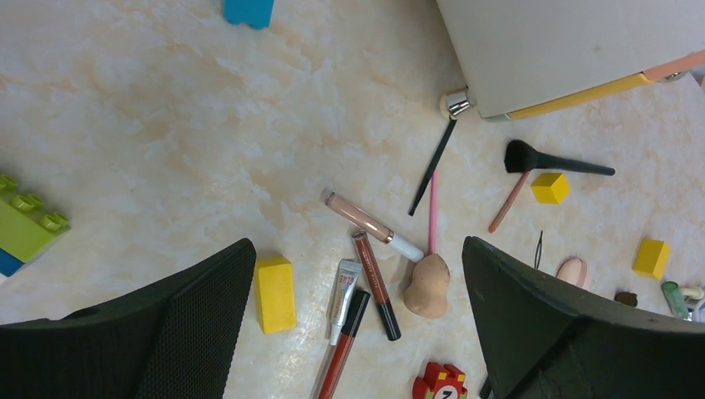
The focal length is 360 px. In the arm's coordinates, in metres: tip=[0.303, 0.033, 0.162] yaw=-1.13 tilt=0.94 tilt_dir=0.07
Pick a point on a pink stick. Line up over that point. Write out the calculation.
Pink stick: at (434, 179)
Spot straight below the gripper: (275, 222)
Error right in the image ≈ 0.150 m
Error up in the image ≈ 0.037 m
Image right, in the arm's axes = (cos(yaw), sin(yaw)) = (cos(-1.13), sin(-1.13)) = (0.427, -0.904)
Image up, in the arm's axes = (-sin(yaw), cos(yaw)) = (0.904, 0.427)
Move = error right * image right + error up * image up = 0.150 * (0.427, -0.904) + 0.037 * (0.904, 0.427) = (0.097, -0.120) m
Target = tip + move = (0.303, 0.033) + (0.097, -0.120) = (0.400, -0.087) m
Length of the move = sqrt(0.097^2 + (-0.120)^2) = 0.154 m
Lined up already (within 0.02 m)? 0.154 >= 0.02, so no
